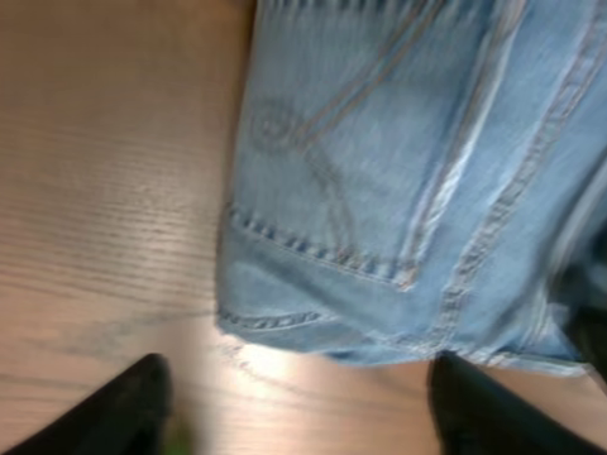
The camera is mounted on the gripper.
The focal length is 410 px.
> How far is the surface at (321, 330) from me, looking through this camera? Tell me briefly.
Maybe 28.7 centimetres.
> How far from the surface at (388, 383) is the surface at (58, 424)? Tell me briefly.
About 30.3 centimetres.
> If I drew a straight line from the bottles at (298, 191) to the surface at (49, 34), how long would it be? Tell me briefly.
This photo doesn't show any bottles.
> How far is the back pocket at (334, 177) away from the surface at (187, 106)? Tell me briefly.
approx 9.2 centimetres
